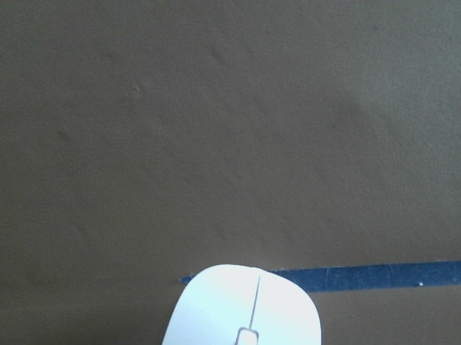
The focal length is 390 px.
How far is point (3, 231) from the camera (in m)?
0.154
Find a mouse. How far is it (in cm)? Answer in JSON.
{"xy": [238, 342], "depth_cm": 13.1}
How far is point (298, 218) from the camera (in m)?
0.156
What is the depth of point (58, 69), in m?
0.152
